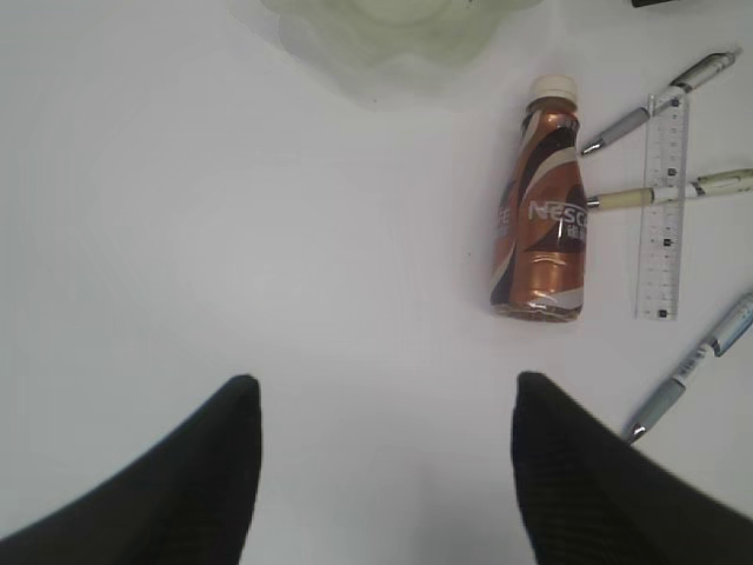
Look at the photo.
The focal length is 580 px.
| closer to TCP (the brown Nescafe coffee bottle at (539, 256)/the blue pen) | The brown Nescafe coffee bottle. |
| the ruler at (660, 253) sideways distance from gripper | 7.6 inches right. |
| forward gap from the gripper tips along the tool axis to the ruler | 11.2 inches. |
